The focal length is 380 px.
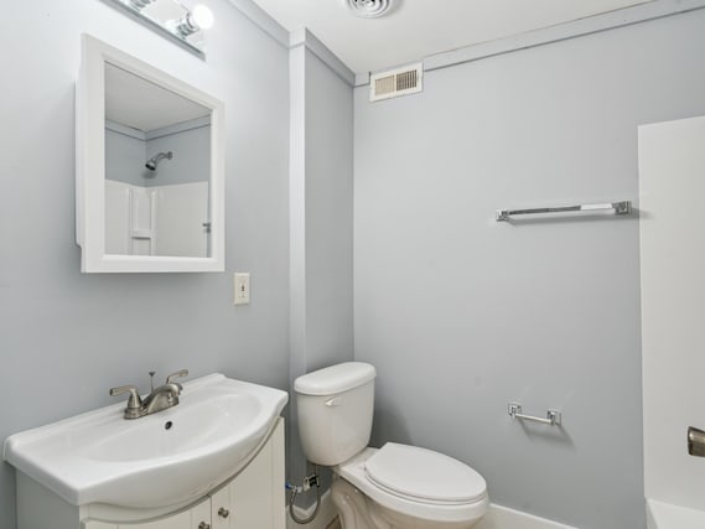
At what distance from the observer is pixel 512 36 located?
1.67 meters

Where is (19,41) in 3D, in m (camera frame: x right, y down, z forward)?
(-0.77, -0.51, 0.88)

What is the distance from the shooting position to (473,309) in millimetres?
1756

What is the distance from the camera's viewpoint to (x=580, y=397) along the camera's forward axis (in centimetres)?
155

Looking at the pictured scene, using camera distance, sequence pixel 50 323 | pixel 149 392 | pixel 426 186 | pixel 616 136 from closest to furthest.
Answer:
1. pixel 50 323
2. pixel 149 392
3. pixel 616 136
4. pixel 426 186

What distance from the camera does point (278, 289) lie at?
1.64 meters

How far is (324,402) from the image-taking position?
4.88 ft

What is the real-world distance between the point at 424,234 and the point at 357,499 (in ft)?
3.95

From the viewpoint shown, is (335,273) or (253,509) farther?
(335,273)

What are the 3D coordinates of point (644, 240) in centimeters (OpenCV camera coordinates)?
(111, -9, 142)

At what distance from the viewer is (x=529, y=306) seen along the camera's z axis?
1.65 meters

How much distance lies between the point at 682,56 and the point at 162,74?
1.81m

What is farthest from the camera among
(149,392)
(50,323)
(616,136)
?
(616,136)

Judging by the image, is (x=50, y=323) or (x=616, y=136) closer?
(x=50, y=323)

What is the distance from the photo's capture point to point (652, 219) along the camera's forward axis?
1.41 m

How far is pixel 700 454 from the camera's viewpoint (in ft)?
2.04

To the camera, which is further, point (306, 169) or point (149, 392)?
point (306, 169)

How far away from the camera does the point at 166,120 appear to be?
3.75 feet

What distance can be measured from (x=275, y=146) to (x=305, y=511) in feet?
5.28

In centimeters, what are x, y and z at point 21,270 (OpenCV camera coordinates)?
(-76, 1, 88)

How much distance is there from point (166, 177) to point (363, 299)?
116 centimetres

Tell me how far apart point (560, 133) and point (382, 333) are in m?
1.23

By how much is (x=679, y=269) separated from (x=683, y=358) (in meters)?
0.32
